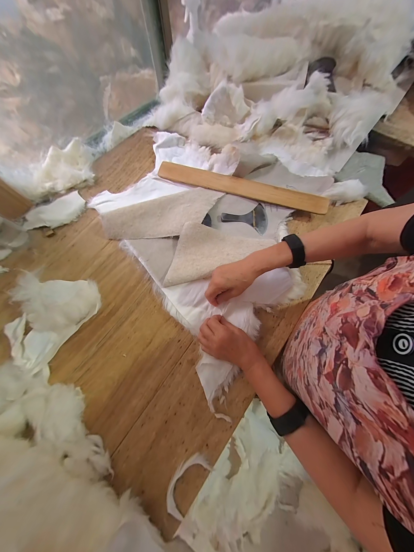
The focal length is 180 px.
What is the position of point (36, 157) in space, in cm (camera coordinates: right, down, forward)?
(-144.2, -100.5, 148.8)

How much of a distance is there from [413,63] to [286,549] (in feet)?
7.361

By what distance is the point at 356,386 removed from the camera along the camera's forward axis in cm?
19.1

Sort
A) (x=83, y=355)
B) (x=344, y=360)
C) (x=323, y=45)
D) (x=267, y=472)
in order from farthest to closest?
(x=267, y=472) → (x=323, y=45) → (x=83, y=355) → (x=344, y=360)

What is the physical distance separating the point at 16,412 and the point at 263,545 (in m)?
1.369

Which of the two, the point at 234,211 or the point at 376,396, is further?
the point at 234,211

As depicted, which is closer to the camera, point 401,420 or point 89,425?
point 401,420

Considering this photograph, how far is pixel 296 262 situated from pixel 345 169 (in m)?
0.480

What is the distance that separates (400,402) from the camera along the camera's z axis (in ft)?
0.519

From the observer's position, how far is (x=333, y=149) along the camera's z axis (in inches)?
22.57

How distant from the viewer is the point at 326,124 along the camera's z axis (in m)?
0.598

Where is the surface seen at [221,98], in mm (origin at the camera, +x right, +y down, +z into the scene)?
(47, -557, 551)

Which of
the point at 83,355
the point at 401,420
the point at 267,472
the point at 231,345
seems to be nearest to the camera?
the point at 401,420

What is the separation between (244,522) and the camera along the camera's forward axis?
2.467ft

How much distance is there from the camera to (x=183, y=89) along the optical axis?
23.99 inches

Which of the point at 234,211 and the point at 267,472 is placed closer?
the point at 234,211

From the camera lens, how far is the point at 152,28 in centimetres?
56.7

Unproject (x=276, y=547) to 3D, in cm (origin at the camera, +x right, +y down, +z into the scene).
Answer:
(34.5, 133.7, 86.5)

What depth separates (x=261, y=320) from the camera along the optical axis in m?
0.408

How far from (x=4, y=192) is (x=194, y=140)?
1.851 ft

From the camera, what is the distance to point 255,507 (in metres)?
0.769

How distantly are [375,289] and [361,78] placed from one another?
0.836m

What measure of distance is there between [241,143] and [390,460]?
2.271 ft
